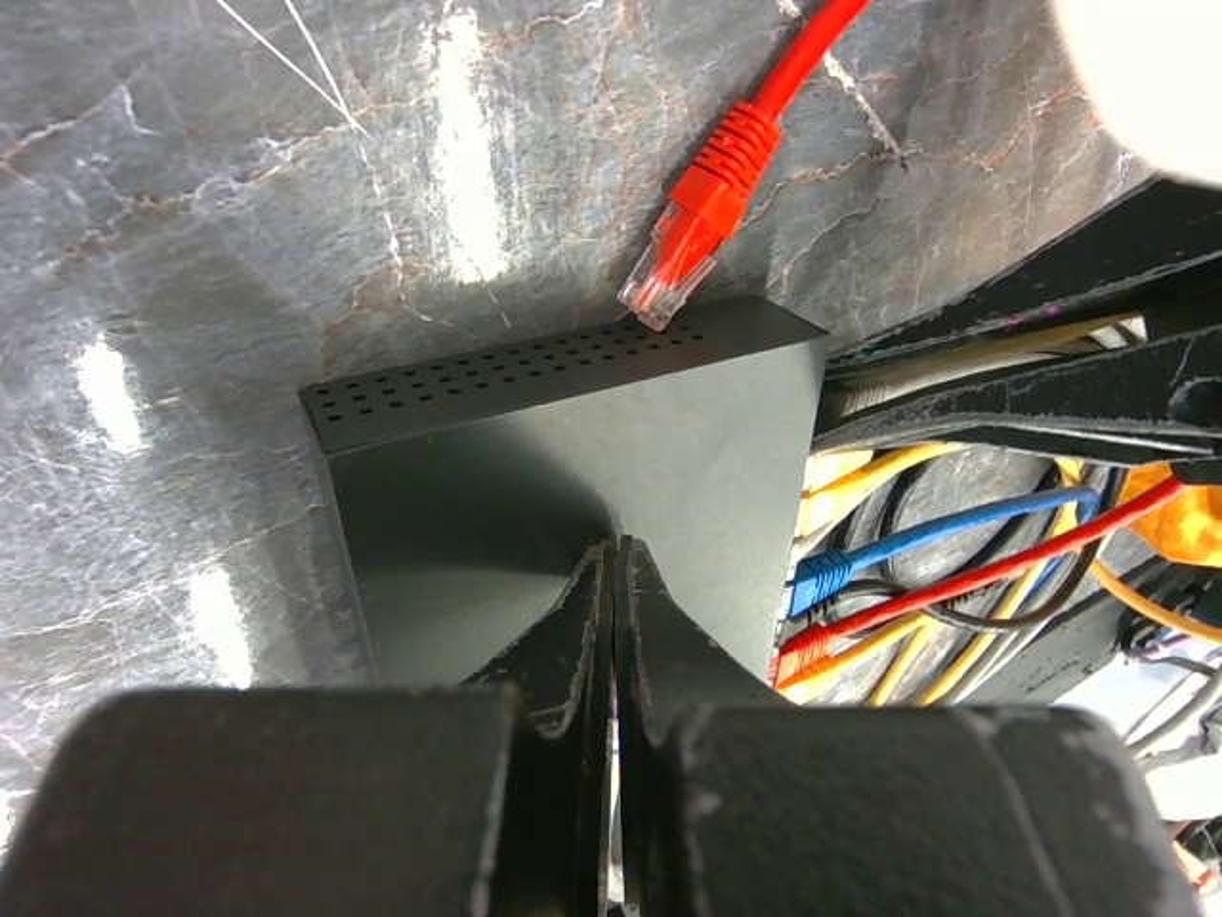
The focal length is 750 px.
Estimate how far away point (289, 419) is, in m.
0.132
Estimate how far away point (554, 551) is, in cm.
14.4
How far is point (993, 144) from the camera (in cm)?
18.7
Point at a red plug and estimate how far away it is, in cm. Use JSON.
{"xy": [707, 209], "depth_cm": 14.1}
